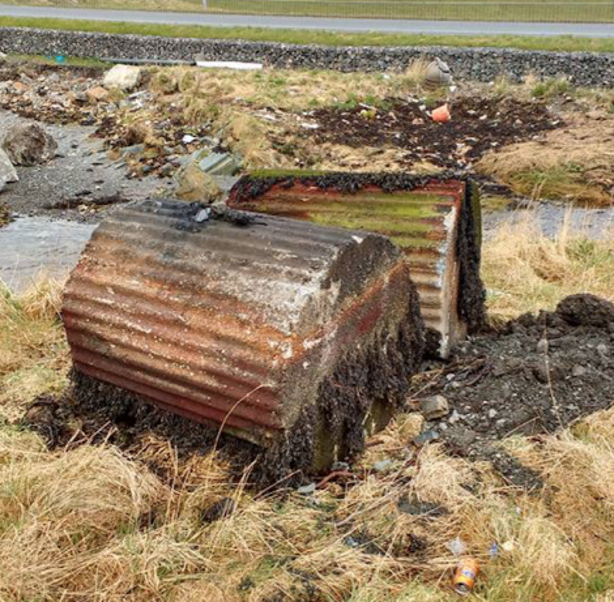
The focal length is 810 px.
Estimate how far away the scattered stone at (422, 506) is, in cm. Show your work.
Endpoints: (398, 502), (446, 513)
Real size ≈ 21.7 cm
Apparent size = √((446 − 398)² + (513 − 502)²) = 49 px
Distance = focal length × real size / apparent size = 810 × 21.7 / 49 = 358.7 cm
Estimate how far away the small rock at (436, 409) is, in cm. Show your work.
Endpoints: (420, 407), (449, 407)
Real size ≈ 15.5 cm
Apparent size = 449 − 420 = 29 px
Distance = focal length × real size / apparent size = 810 × 15.5 / 29 = 432.9 cm
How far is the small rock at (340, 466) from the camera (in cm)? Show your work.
Endpoints: (332, 465), (349, 466)
Real size ≈ 8.4 cm
Apparent size = √((349 − 332)² + (466 − 465)²) = 17 px
Distance = focal length × real size / apparent size = 810 × 8.4 / 17 = 400.2 cm
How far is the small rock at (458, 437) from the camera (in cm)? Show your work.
Endpoints: (444, 437), (475, 437)
Real size ≈ 15.6 cm
Apparent size = 475 − 444 = 31 px
Distance = focal length × real size / apparent size = 810 × 15.6 / 31 = 407.6 cm
